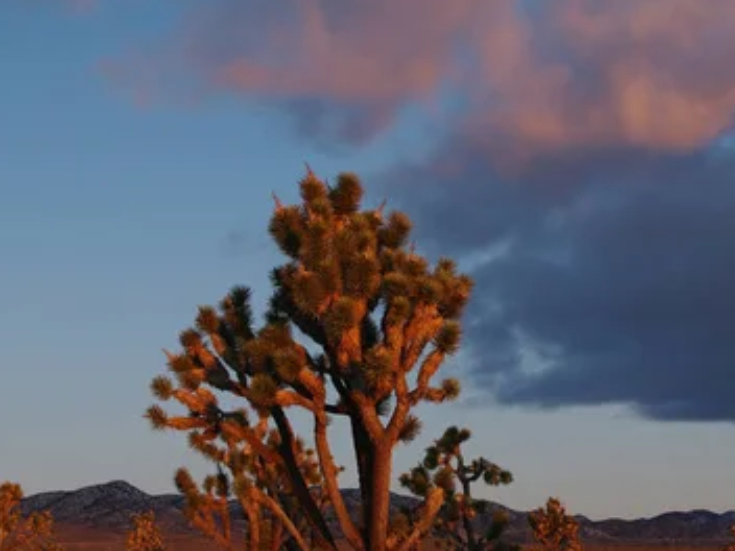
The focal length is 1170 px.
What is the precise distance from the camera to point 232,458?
2017cm

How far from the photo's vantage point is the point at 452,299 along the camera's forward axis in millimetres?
16368

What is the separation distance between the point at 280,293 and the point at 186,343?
1.50 metres

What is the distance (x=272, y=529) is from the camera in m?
21.9

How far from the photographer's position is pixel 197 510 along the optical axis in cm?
2180

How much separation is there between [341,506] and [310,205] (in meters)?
4.10

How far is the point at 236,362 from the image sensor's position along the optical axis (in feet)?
55.6

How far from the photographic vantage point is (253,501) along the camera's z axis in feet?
60.3

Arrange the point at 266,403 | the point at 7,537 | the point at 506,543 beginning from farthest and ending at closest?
the point at 7,537, the point at 506,543, the point at 266,403

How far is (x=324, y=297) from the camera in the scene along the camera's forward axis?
15.4 metres

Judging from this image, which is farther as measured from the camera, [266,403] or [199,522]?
[199,522]

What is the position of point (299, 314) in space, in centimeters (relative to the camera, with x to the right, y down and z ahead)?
(-94, 54, 1648)

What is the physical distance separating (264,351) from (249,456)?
588cm

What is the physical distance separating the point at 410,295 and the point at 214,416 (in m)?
3.42

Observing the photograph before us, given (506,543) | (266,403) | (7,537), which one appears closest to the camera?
(266,403)

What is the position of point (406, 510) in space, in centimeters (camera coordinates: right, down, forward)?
(59, 355, 1784)

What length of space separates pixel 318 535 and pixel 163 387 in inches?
127

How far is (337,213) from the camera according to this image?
55.8 ft

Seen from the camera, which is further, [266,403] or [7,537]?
[7,537]

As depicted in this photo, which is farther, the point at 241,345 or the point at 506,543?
the point at 506,543

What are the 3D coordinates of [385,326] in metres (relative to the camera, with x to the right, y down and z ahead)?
(0.25, 0.70, 16.01)

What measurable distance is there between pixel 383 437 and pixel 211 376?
278 cm

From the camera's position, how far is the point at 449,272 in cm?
1634
